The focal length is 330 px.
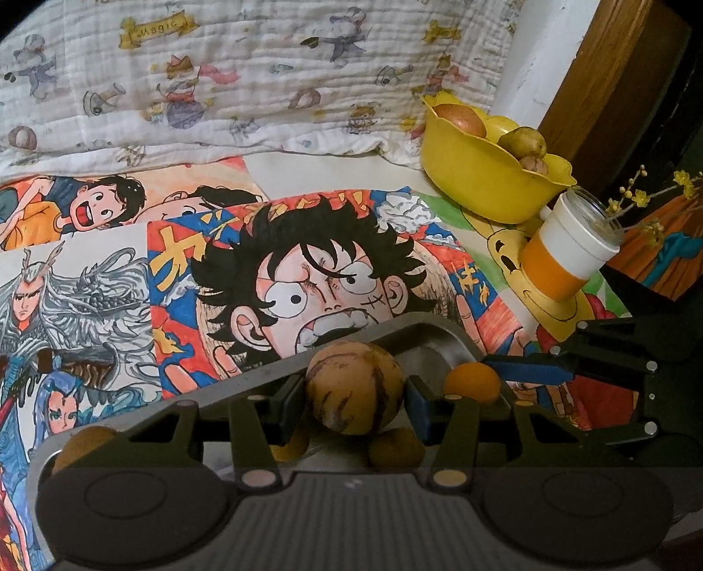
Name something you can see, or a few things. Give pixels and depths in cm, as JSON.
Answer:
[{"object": "metal tray", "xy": [422, 334], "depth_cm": 22.7}, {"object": "printed cloth", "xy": [263, 74], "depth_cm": 25.3}, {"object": "orange-and-white cup", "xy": [568, 249], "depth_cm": 26.0}, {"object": "yellow bowl", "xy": [478, 185], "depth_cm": 31.0}, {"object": "orange fruit", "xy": [473, 383], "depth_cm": 17.6}, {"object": "round brown striped fruit", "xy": [356, 385], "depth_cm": 14.3}]

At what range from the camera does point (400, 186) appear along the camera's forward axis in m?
0.359

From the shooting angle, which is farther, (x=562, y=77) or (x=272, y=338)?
(x=562, y=77)

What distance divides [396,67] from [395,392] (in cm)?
34.9

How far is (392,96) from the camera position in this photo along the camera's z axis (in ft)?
1.110

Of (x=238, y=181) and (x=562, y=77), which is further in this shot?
(x=562, y=77)

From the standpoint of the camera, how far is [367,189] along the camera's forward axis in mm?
339

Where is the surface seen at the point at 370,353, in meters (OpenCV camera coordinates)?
(0.008, 0.023, 0.153)

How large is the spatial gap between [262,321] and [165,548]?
176 millimetres

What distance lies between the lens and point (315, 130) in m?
0.341

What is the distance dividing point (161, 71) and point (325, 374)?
293mm

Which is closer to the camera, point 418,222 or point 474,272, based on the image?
point 474,272

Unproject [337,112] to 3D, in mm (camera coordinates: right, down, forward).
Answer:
(-20, -226, 334)

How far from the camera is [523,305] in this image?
27.9 cm

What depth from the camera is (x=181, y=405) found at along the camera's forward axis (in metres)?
0.095

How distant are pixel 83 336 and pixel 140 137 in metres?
0.201

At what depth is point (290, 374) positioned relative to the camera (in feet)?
0.567

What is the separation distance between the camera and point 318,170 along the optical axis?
0.337 meters
